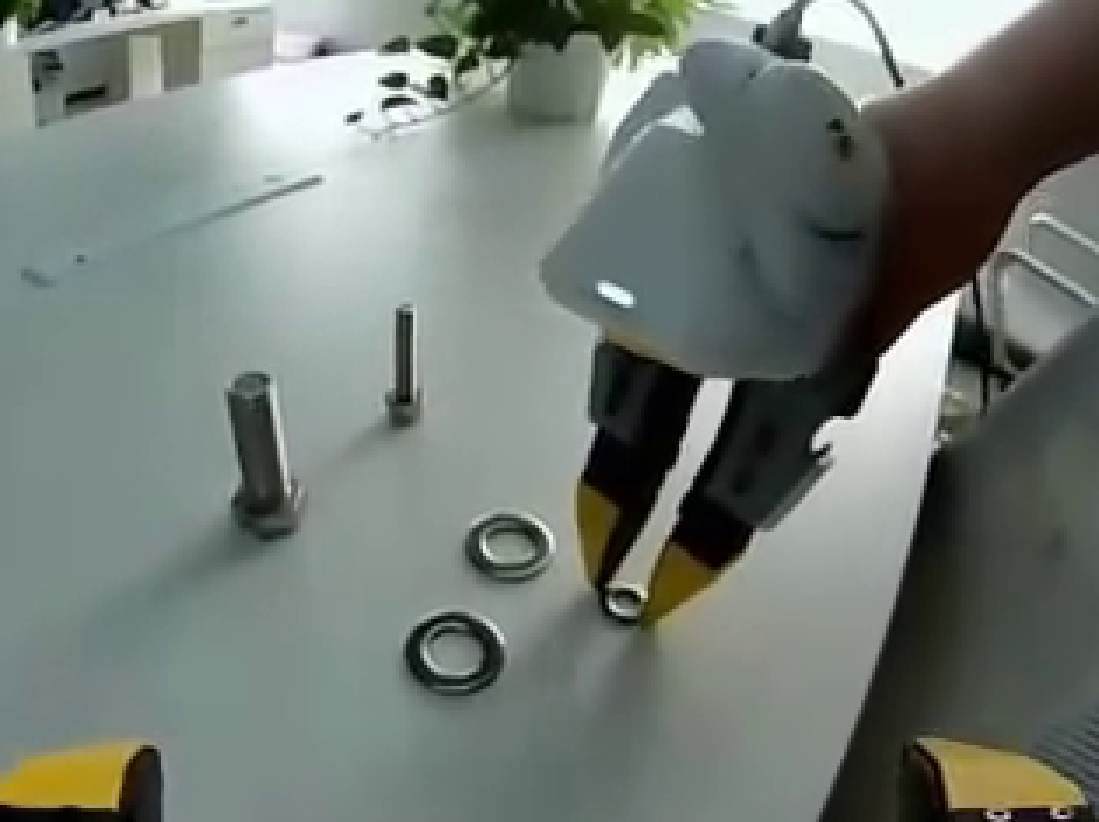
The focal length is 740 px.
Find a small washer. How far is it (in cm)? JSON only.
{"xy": [442, 680], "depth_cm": 24.8}
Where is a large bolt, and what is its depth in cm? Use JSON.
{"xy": [271, 498], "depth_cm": 29.3}
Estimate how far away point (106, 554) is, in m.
0.279
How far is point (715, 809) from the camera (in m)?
0.212
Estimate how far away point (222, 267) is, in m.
0.506
